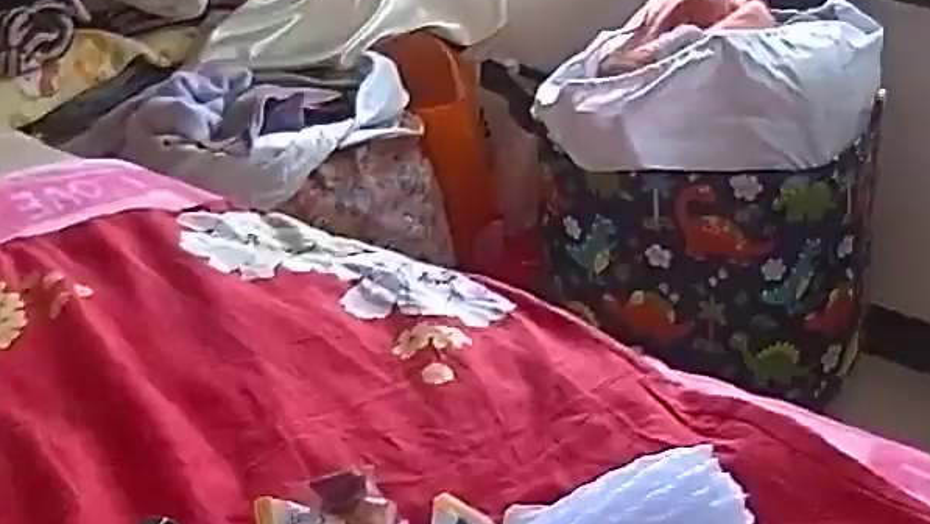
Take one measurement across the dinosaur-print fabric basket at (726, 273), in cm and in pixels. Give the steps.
True size ≈ 49.3 cm
Edge pixels: (544, 253), (868, 253)
Size in pixels = 868 - 544 = 324 px
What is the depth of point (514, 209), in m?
1.86
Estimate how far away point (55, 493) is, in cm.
36.3
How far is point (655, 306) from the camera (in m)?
1.39
